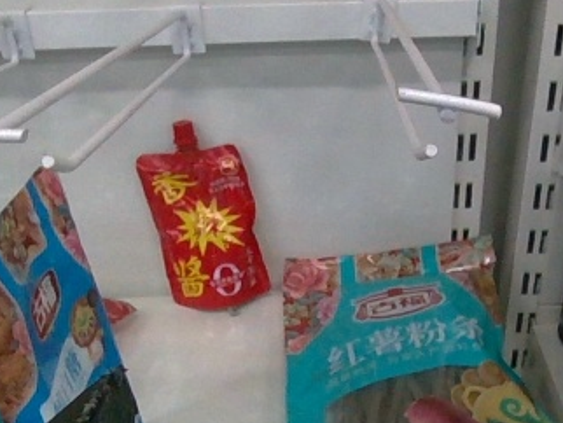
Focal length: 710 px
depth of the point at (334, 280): 26.0 inches
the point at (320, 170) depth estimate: 25.5 inches
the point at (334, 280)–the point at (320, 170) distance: 4.1 inches
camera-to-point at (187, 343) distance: 25.1 inches
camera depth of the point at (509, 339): 29.4 inches
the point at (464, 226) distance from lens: 26.8 inches
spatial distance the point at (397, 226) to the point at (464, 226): 2.6 inches
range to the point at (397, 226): 26.6 inches
